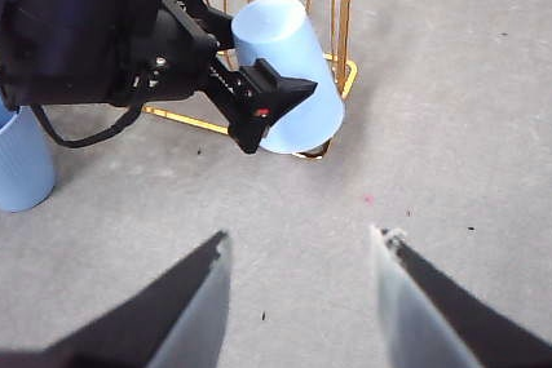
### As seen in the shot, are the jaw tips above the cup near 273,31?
no

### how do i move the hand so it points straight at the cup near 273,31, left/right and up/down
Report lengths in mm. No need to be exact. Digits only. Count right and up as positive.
(-23, 0)

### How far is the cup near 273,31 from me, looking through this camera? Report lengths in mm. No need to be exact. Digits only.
361

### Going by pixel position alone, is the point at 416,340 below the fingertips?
yes

